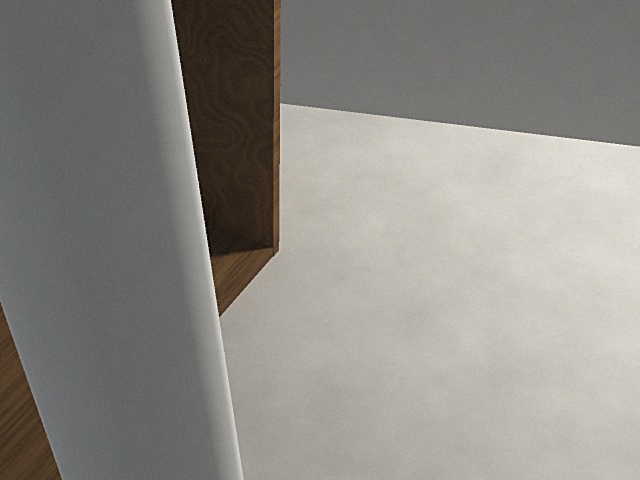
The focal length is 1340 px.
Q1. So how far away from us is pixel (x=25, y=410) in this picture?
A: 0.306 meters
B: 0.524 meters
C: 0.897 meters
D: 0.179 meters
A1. C

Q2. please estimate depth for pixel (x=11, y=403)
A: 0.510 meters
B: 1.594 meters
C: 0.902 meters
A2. C

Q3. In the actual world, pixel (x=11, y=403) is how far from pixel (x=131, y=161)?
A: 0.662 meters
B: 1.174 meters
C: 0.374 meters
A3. A

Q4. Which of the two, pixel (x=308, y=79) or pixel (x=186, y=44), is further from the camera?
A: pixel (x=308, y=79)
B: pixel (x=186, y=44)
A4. A

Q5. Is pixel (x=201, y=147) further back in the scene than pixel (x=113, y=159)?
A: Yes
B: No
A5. A

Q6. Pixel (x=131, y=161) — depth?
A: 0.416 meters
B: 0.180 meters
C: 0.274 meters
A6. C

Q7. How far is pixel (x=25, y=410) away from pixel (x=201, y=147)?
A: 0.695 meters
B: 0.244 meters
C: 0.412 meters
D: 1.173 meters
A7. B

